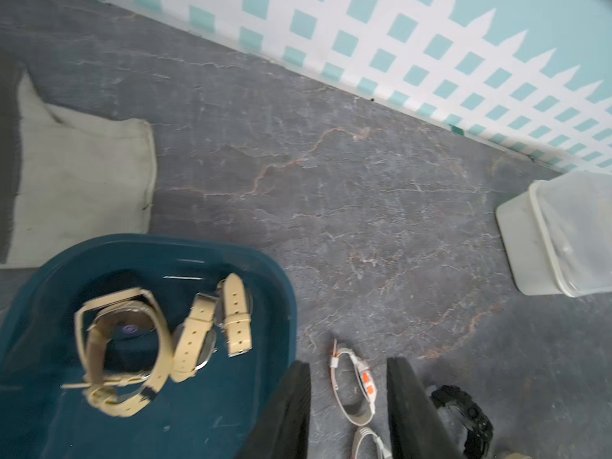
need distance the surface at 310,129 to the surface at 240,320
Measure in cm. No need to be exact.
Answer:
24 cm
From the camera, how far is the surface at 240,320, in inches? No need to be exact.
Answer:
8 in
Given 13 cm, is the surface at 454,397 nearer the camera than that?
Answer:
No
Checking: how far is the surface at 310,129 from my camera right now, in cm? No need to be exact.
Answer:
36 cm
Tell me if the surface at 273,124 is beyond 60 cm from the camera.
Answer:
No
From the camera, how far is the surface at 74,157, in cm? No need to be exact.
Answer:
27 cm
